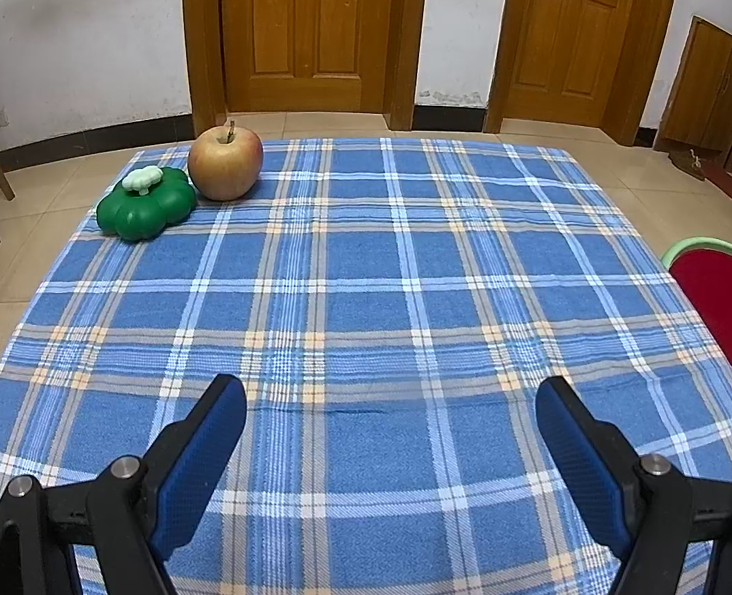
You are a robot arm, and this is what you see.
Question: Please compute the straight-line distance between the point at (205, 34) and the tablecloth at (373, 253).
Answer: 167.0 centimeters

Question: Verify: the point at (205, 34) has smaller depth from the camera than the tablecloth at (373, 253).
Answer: No

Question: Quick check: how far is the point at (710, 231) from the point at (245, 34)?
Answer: 232.9 centimeters

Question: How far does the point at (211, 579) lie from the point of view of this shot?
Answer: 15.0 centimeters

